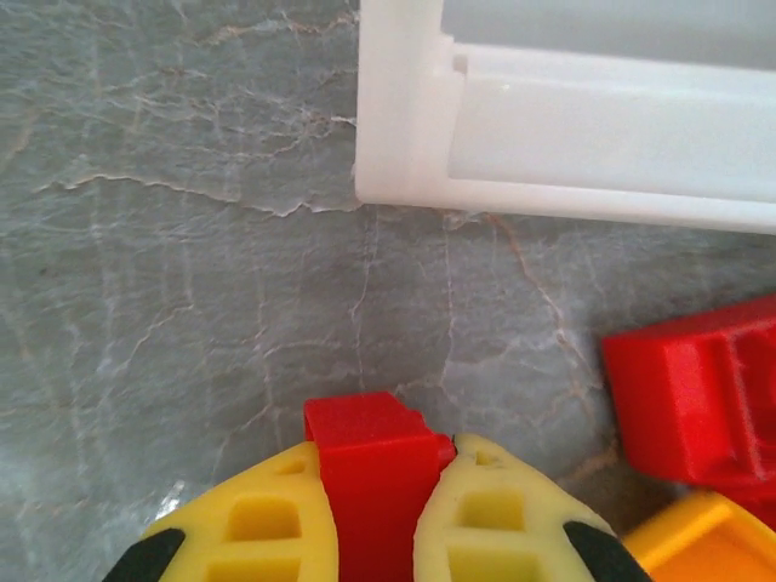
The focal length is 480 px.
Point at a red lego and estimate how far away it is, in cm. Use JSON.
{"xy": [694, 378], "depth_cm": 9.7}
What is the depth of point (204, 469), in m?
0.113
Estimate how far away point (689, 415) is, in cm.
9.8
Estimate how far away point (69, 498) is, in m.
0.112
